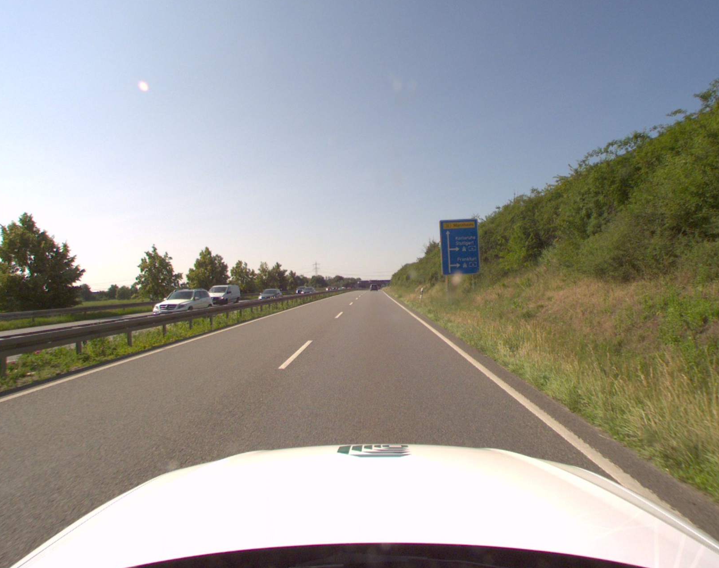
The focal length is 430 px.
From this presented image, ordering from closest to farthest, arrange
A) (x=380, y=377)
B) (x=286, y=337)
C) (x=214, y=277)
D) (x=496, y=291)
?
(x=380, y=377), (x=286, y=337), (x=496, y=291), (x=214, y=277)

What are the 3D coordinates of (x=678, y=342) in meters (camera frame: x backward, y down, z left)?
(-7.09, 0.97, -5.28)

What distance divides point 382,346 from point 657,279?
6.86 metres

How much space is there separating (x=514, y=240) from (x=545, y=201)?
2.57 metres

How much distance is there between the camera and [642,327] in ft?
29.8

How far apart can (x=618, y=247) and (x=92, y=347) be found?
1406cm

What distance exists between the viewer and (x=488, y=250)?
27.6 metres

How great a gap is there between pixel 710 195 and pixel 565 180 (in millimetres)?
12158

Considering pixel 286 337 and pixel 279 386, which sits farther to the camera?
pixel 286 337

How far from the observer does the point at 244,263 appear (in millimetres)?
72645

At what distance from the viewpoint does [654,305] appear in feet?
31.4

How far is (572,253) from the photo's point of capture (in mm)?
15596

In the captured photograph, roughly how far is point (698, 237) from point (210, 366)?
10956 millimetres

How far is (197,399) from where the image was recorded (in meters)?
5.84

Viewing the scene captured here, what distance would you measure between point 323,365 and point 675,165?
9.60 m

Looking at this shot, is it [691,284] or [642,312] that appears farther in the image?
[642,312]

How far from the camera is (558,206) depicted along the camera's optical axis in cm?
2017

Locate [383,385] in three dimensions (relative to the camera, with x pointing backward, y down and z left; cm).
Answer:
(-646, 149, -36)

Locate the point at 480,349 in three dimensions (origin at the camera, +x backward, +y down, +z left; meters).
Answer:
(-9.47, 1.42, -2.67)

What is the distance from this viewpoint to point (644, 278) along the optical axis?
446 inches

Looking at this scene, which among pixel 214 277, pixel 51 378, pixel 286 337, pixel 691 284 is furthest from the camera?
pixel 214 277

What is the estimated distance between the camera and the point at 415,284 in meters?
67.3

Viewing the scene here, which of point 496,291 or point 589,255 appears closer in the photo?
point 589,255
